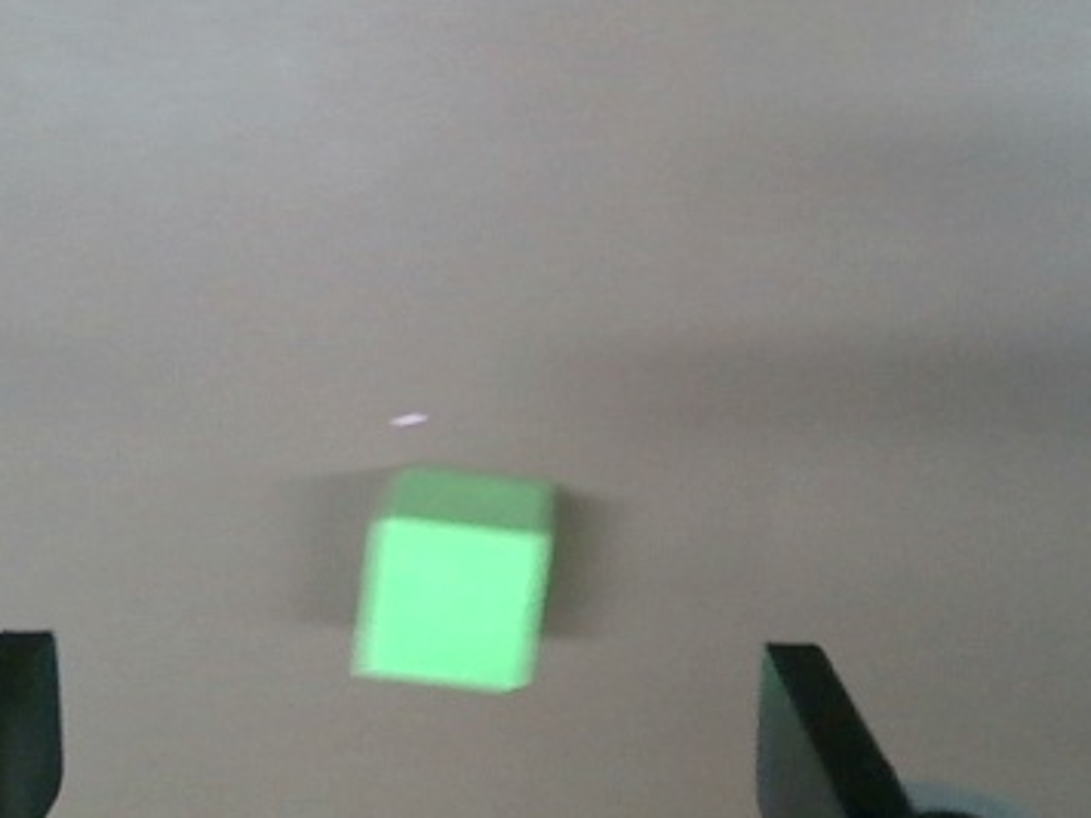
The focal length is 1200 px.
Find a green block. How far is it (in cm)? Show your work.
Position in the image: (453, 582)
Opposite edges: (442, 685), (468, 471)
Size in pixels = √((468 − 442)² + (685 − 471)²) = 216 px
Physical size ≈ 8.1 cm
Distance = focal length × physical size / size in pixels = 1200 × 8.1 / 216 = 45.0 cm
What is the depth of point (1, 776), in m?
0.133
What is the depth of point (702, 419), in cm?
47.0
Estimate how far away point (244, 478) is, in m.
0.487
